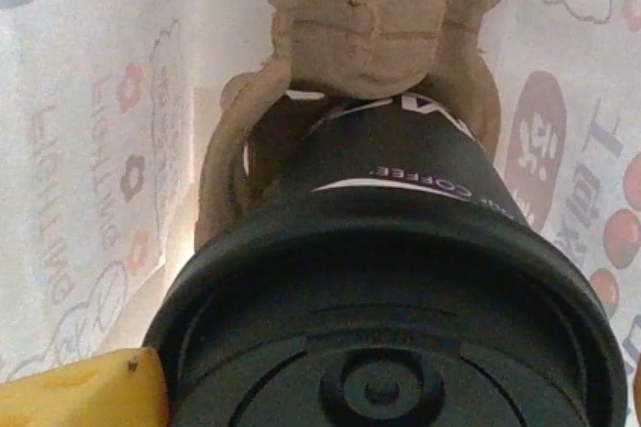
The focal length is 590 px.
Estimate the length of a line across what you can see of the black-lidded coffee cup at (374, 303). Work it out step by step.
True size ≈ 6.6 cm
Endpoints: (164, 303), (599, 303)
Size in pixels = 599 - 164 = 435 px
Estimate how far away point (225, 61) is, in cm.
21.6
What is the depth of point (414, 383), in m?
0.078
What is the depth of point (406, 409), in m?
0.080
